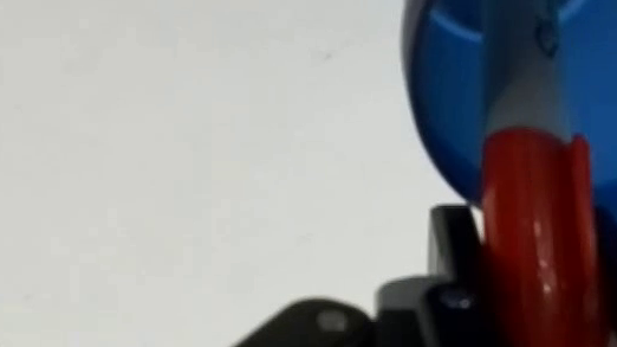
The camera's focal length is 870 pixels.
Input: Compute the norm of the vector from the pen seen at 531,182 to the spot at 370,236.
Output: It comes to 114 mm.
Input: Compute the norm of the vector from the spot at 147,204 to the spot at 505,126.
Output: It comes to 128 mm.
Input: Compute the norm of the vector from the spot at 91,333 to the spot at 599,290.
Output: It comes to 171 mm.
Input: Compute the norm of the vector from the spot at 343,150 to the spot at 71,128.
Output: It comes to 75 mm.
